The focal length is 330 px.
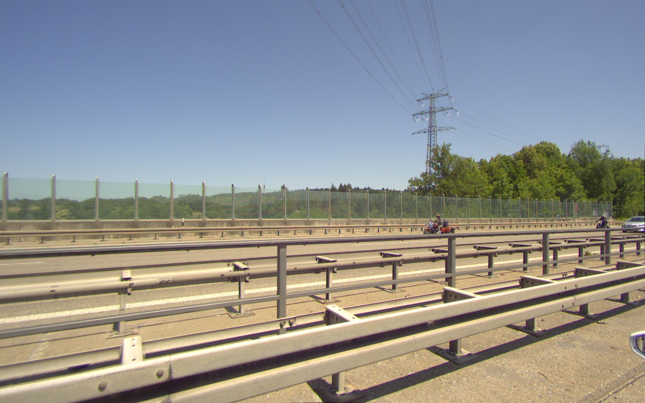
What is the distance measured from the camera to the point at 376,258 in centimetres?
533

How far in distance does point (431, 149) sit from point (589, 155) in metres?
27.0

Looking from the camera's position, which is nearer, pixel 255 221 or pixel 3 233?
pixel 3 233

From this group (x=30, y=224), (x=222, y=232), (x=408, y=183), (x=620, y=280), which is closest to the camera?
(x=620, y=280)

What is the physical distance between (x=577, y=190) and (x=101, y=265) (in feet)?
218

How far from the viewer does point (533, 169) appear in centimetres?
6559

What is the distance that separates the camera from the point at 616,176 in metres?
63.7

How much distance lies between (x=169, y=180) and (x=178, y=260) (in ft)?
41.7

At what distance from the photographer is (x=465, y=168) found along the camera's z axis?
7003 centimetres

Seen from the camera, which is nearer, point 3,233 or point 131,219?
point 3,233

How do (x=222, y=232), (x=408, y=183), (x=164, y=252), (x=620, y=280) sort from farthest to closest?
(x=408, y=183)
(x=222, y=232)
(x=164, y=252)
(x=620, y=280)

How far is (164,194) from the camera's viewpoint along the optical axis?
21334mm

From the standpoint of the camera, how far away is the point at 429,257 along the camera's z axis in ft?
21.7

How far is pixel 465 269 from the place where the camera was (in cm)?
772

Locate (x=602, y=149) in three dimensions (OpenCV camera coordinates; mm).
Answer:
(47857, -8936, 57030)

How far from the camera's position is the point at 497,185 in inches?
2205

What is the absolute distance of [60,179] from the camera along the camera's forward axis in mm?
18662

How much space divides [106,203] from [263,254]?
1379cm

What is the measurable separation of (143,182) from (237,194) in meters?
5.97

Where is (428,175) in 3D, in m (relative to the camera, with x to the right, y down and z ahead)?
(20.71, -5.53, 65.88)

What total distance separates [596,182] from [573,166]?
4523 millimetres

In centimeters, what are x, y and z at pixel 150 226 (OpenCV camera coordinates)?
(-1038, 131, 1969)

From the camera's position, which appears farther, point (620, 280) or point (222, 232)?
point (222, 232)
